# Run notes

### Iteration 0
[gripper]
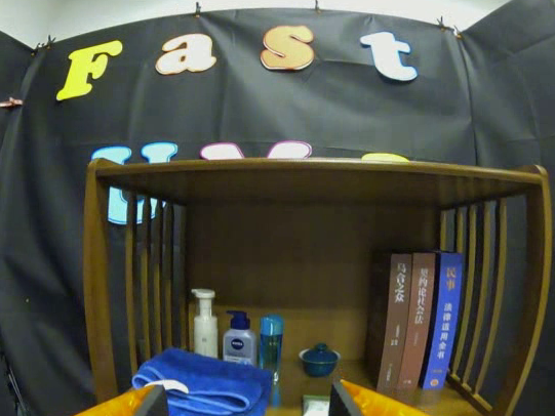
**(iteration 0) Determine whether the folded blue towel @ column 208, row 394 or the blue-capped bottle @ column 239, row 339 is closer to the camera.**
folded blue towel

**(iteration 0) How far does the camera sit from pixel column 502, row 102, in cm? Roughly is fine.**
95


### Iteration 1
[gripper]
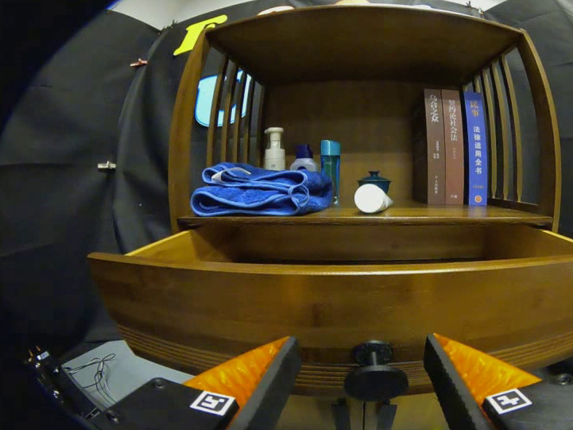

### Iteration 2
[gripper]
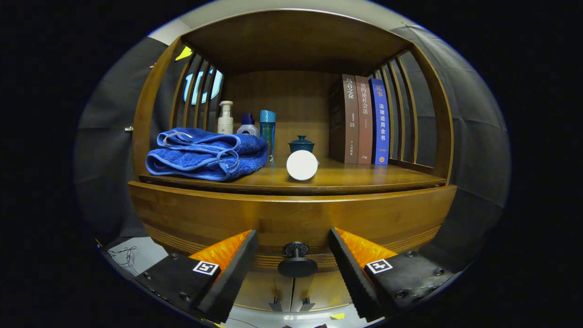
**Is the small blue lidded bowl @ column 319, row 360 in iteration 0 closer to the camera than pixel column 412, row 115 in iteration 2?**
No

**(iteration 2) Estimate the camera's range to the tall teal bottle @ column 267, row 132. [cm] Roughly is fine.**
35


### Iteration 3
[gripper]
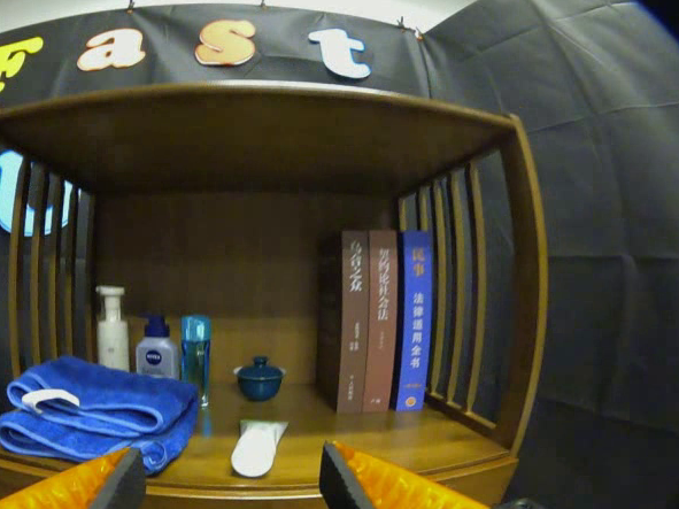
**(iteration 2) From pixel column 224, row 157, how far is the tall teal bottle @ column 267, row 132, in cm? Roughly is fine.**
20


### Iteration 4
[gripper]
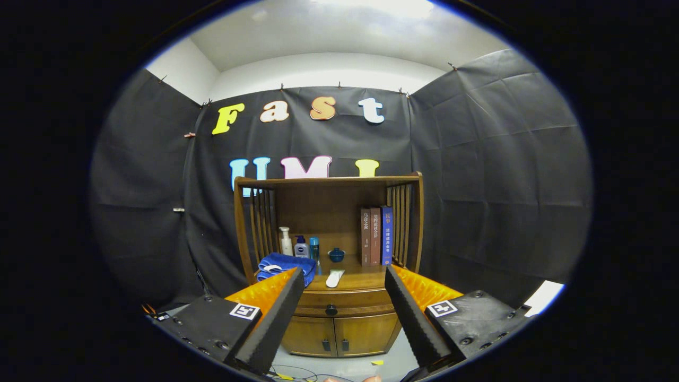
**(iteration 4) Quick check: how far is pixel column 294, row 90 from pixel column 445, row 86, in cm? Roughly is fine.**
123


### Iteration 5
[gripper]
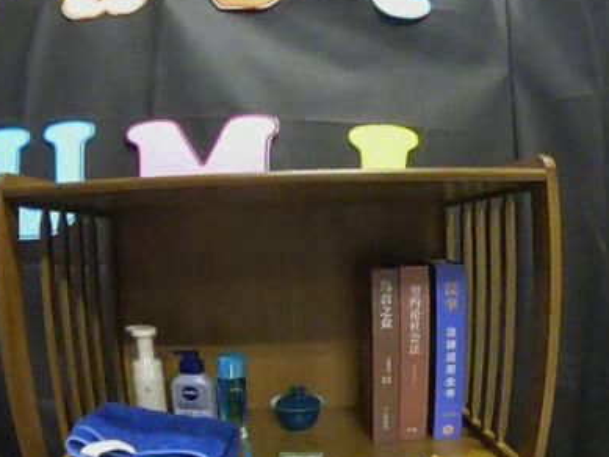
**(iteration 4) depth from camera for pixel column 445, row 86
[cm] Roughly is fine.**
85

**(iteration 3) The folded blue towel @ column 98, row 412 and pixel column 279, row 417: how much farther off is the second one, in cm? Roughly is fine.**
16

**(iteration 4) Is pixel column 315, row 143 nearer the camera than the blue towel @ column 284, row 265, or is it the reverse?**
blue towel @ column 284, row 265

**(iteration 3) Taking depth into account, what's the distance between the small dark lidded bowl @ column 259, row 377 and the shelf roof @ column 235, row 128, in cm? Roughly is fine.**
36

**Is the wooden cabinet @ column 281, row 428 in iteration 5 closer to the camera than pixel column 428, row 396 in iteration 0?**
No

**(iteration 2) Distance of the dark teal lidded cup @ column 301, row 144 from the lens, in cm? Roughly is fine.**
37

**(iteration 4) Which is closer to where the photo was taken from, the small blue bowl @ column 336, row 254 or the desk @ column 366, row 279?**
desk

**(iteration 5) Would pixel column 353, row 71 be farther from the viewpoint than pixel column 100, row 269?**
Yes

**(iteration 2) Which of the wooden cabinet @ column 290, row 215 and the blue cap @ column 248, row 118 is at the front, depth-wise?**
wooden cabinet

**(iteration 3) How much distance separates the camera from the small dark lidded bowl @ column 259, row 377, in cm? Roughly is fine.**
47

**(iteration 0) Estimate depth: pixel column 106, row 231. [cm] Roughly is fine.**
37

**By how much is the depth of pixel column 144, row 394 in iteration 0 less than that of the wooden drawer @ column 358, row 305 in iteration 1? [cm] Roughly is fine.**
3

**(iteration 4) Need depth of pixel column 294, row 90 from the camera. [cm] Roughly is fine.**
117

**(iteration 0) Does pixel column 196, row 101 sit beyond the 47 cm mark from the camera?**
Yes

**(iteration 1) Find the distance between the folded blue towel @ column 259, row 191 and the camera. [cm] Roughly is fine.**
33

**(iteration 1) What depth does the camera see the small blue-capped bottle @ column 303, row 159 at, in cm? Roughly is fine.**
53

